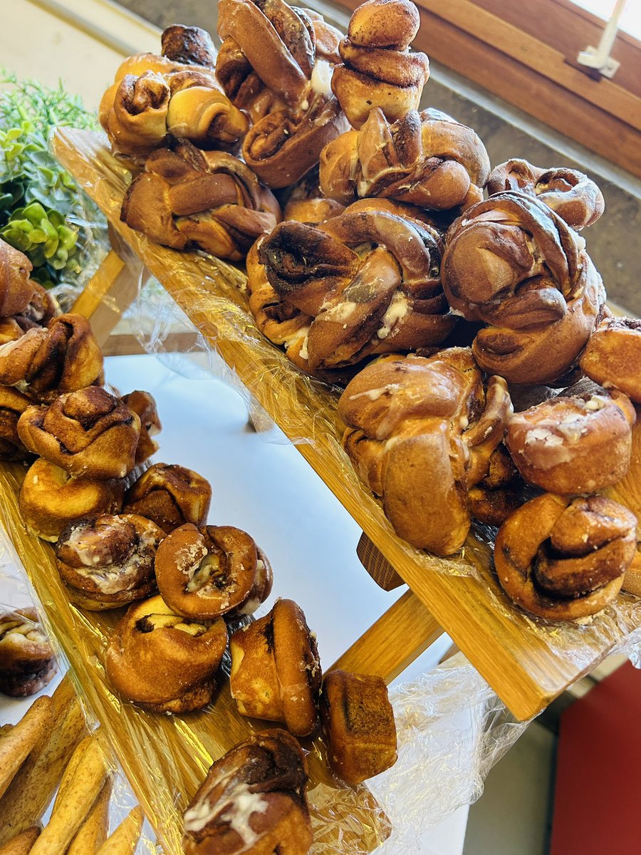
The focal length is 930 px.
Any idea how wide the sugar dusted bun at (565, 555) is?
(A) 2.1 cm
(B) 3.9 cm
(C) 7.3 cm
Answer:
C
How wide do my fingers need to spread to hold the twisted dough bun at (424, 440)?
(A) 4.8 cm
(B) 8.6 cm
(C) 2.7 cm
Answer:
B
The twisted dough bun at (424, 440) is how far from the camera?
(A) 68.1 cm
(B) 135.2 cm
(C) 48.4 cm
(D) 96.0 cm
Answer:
C
